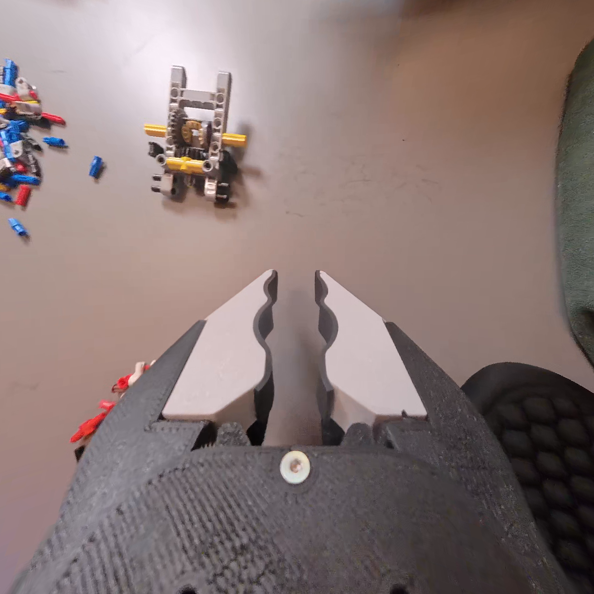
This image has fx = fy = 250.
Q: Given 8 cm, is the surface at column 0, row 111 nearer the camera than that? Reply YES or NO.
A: NO
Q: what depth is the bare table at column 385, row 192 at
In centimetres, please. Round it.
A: 18 cm
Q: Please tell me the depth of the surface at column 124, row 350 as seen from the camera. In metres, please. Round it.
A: 0.18 m
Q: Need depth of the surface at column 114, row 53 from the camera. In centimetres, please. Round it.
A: 20 cm
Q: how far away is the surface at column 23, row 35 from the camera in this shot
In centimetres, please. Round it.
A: 20 cm
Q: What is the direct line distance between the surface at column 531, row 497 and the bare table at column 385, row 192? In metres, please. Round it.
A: 0.21 m
